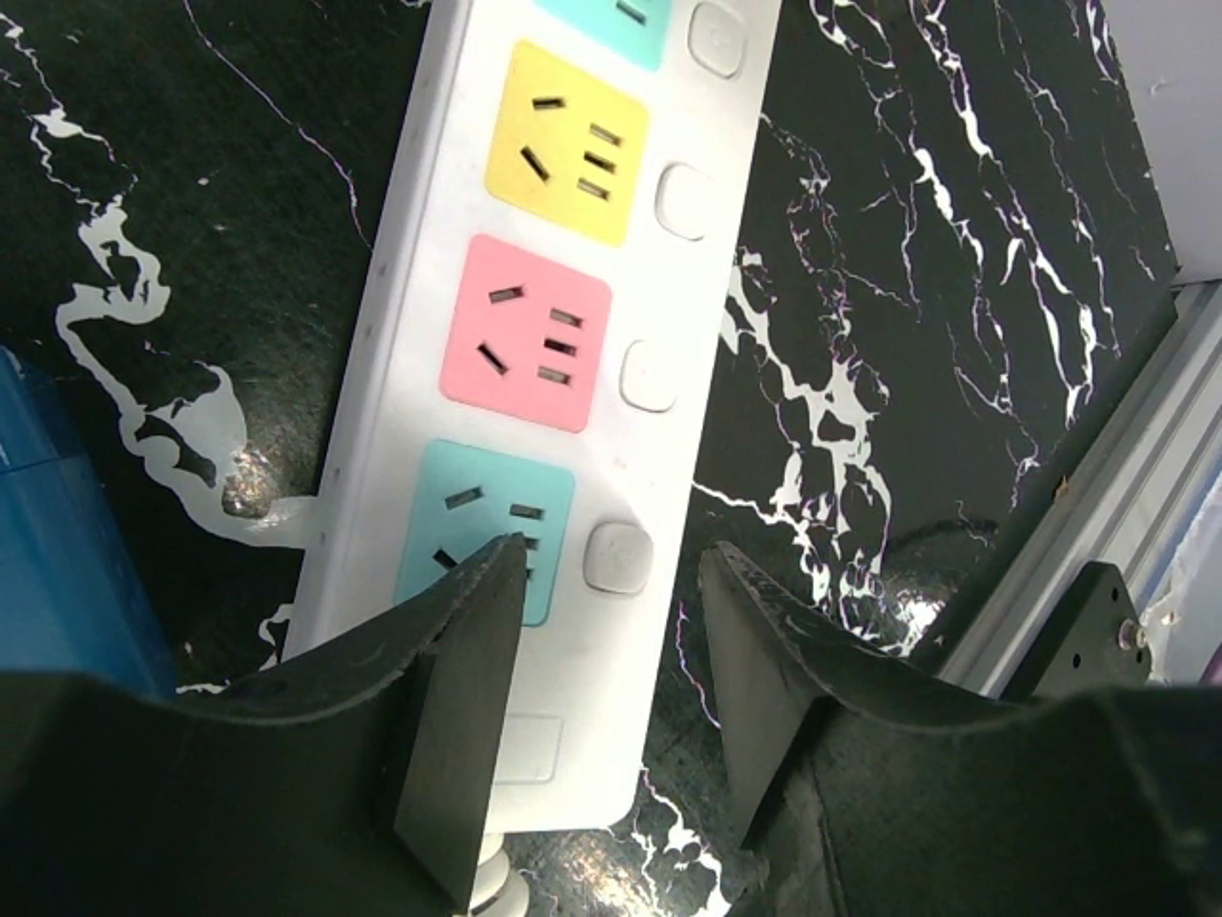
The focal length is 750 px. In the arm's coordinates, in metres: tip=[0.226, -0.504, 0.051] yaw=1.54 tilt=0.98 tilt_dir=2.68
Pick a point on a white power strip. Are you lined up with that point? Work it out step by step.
White power strip: pixel (562, 182)
Spot straight below the gripper: (572, 554)
Error right in the picture ~ -0.005 m
Error up in the picture ~ 0.079 m
Picture right, in the arm's axes = (cos(yaw), sin(yaw)) = (cos(1.54), sin(1.54)) = (0.031, 1.000)
Picture up, in the arm's axes = (-sin(yaw), cos(yaw)) = (-1.000, 0.031)
Move = error right * picture right + error up * picture up = -0.005 * (0.031, 1.000) + 0.079 * (-1.000, 0.031) = (-0.079, -0.003) m
New position = tip + move = (0.226, -0.504) + (-0.079, -0.003) = (0.147, -0.507) m
Distance to move = sqrt((-0.079)**2 + (-0.003)**2) = 0.079 m
Lined up (within 0.02 m)? 0.079 >= 0.02, so no
